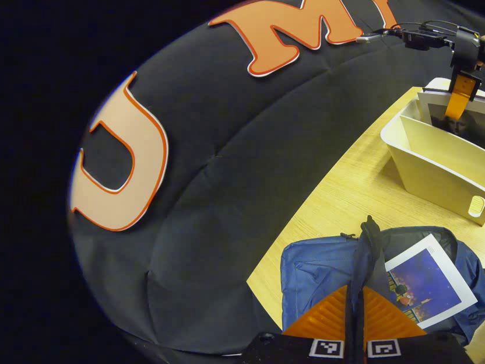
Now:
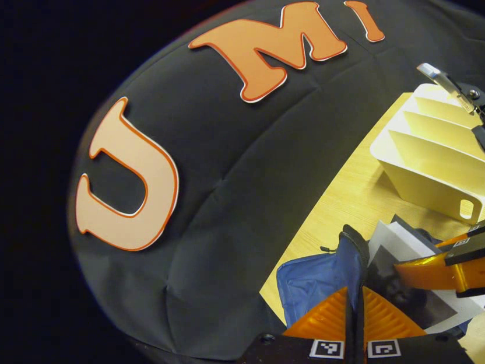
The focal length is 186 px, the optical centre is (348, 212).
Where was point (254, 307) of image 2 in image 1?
[240, 297]
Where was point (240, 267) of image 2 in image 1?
[227, 253]
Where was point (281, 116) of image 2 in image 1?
[287, 93]
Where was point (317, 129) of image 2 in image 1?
[323, 111]
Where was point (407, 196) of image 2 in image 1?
[413, 189]
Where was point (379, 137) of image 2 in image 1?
[390, 123]
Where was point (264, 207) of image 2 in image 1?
[258, 190]
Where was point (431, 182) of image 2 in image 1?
[442, 173]
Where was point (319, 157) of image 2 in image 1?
[321, 140]
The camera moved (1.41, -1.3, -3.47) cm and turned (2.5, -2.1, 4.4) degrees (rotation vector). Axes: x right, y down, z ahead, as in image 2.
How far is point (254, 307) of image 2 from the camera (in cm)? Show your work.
Same point in image 1: (240, 297)
Lens distortion: too large to triangulate
Depth: about 50.6 cm
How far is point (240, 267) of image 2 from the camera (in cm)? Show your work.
Same point in image 1: (227, 253)
Lens distortion: too large to triangulate
Depth: about 45.5 cm
